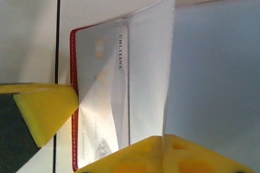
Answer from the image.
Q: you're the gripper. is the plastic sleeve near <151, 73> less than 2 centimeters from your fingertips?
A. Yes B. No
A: B. No
